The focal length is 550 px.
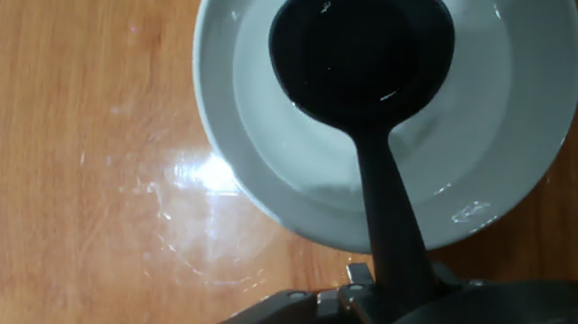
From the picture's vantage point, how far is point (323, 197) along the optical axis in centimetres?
30.7

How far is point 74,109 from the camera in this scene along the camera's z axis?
337mm

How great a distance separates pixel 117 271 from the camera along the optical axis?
0.342m

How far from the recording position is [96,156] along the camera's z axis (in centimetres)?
33.8

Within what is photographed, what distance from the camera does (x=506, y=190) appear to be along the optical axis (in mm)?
264

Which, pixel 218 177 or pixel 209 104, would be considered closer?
pixel 209 104

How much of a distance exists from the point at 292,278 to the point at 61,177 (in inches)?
6.04

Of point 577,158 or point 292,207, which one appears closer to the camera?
point 292,207

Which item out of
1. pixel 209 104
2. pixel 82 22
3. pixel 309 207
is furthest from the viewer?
pixel 82 22

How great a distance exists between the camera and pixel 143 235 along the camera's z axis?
341mm

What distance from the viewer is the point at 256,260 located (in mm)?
340

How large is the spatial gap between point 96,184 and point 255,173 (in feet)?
0.376

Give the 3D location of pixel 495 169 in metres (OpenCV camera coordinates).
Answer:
(0.107, 0.004, 0.284)

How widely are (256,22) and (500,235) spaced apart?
7.67 inches

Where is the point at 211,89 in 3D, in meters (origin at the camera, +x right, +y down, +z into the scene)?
(-0.037, -0.035, 0.267)

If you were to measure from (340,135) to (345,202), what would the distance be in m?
0.041

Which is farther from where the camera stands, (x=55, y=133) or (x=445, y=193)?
(x=55, y=133)

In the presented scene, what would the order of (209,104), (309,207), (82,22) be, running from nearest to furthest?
(209,104), (309,207), (82,22)

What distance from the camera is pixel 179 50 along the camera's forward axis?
1.097 ft

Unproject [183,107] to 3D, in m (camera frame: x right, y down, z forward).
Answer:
(-0.064, -0.033, 0.336)

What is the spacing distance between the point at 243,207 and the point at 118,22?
135mm

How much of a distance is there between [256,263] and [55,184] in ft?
0.431

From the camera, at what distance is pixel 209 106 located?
260 mm
